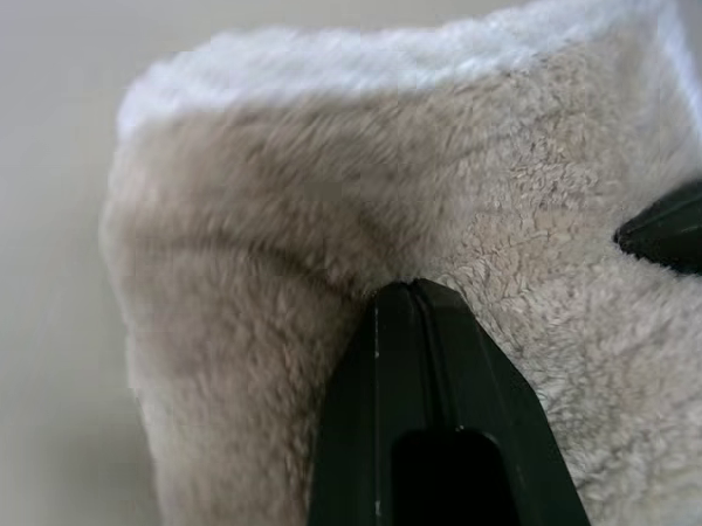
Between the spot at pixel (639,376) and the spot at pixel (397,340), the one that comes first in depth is the spot at pixel (397,340).
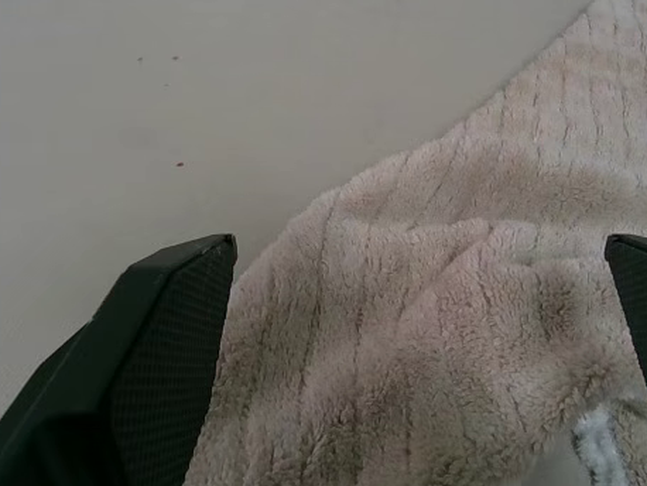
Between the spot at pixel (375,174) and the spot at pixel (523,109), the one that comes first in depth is the spot at pixel (375,174).
